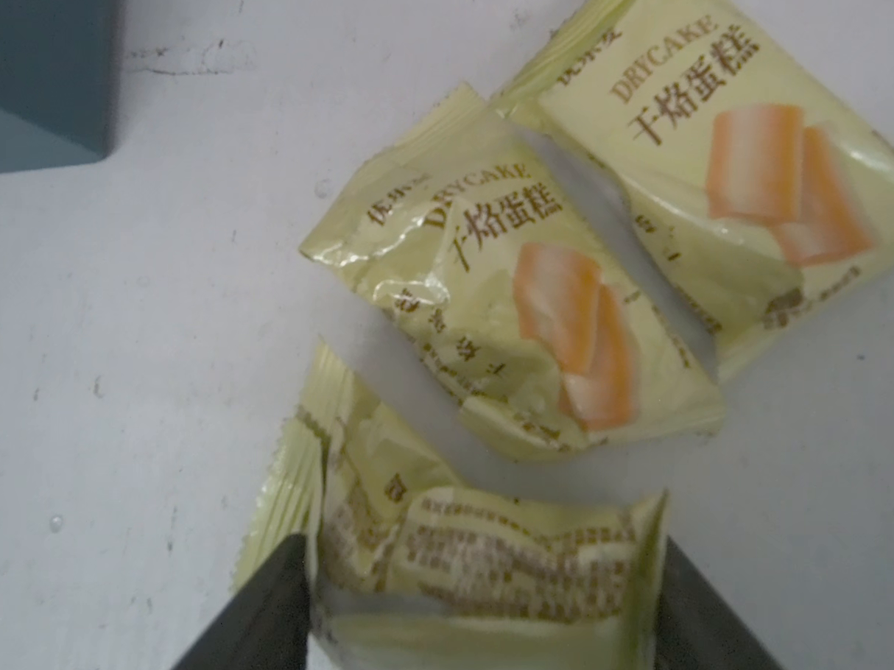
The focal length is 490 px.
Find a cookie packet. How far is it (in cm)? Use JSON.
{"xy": [470, 587], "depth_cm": 6.7}
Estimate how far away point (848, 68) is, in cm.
11.0
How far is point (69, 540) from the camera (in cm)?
11.4
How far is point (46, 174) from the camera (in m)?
0.135
